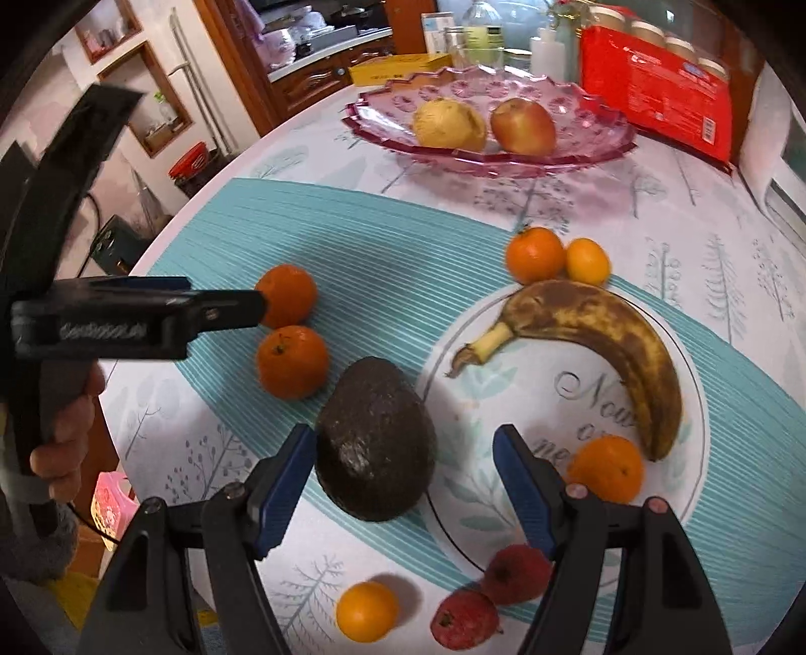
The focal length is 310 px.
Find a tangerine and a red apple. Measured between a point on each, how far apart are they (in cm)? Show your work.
Tangerine: pixel (292, 357), depth ≈ 15.8 cm
Red apple: pixel (522, 126), depth ≈ 21.2 cm
Difference across the image ≈ 26.6 cm
Depth difference = 21.2 − 15.8 = 5.4 cm
Total distance = √(difference across the image² + depth difference²) = √(26.6² + 5.4²) = 27.1 cm
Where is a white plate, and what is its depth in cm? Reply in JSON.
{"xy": [558, 392], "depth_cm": 15.9}
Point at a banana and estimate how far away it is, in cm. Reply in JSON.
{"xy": [560, 310], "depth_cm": 15.2}
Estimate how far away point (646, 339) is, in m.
0.131
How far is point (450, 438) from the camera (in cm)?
16.0
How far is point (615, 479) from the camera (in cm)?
10.4
